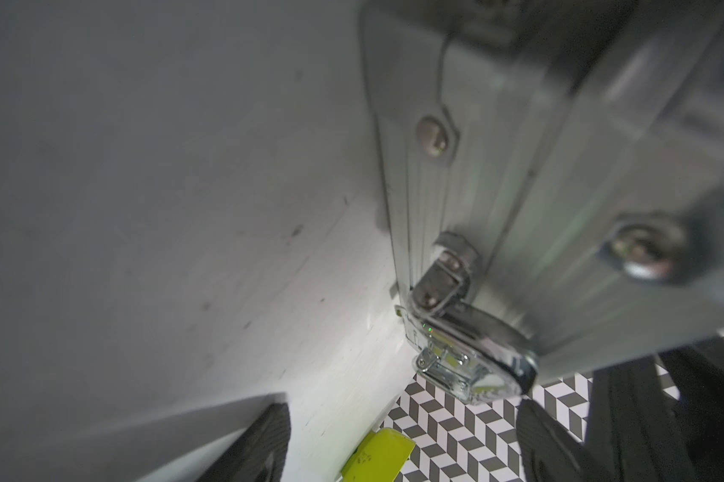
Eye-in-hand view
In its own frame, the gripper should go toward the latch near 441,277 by 0.01 meters right and 0.05 meters up.
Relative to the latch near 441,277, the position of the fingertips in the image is lower.
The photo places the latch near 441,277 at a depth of 0.06 meters.
